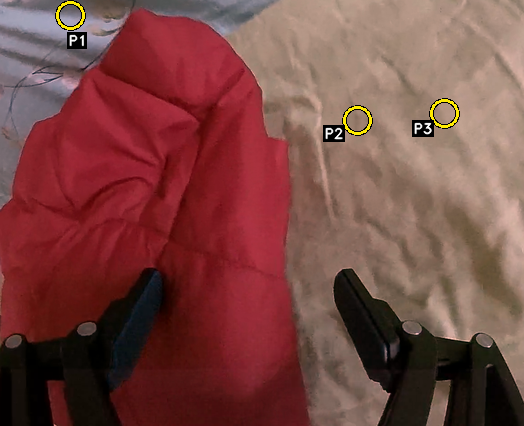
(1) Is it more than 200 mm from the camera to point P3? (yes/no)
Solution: no
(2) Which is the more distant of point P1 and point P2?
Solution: point P1
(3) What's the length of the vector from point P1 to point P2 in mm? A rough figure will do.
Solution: 304 mm
